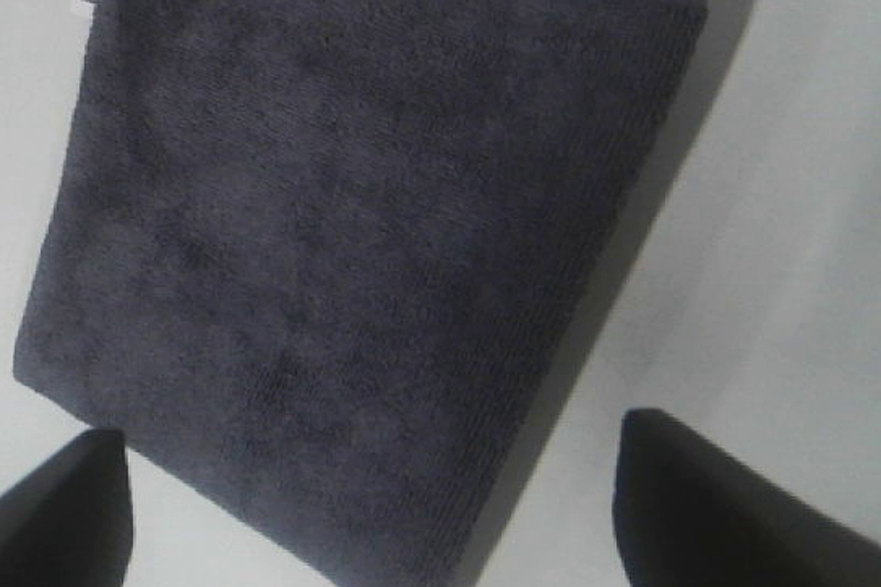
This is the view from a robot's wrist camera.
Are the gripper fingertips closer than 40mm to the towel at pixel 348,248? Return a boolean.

false

